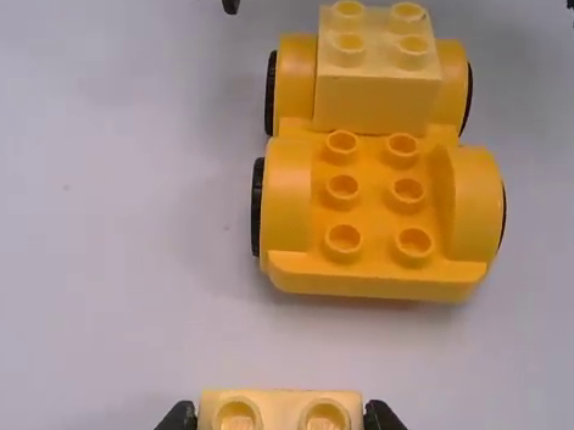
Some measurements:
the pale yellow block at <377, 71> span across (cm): 3.2
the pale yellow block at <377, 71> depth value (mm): 122
